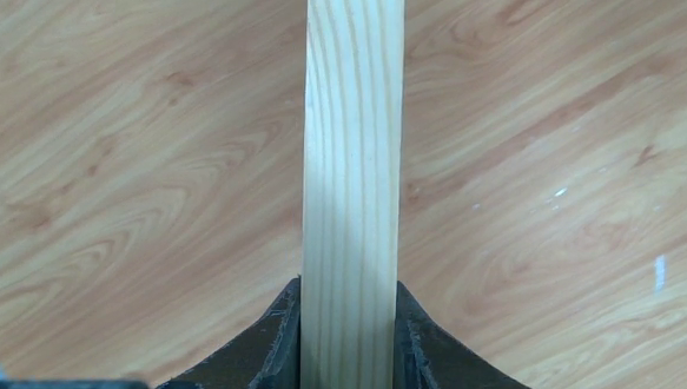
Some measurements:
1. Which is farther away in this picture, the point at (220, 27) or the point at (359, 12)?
point at (220, 27)
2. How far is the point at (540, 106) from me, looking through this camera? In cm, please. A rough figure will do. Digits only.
43
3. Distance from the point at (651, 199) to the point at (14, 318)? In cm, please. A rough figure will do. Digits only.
57
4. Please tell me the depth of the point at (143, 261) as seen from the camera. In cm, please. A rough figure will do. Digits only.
46
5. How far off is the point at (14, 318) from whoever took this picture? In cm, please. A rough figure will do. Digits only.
47
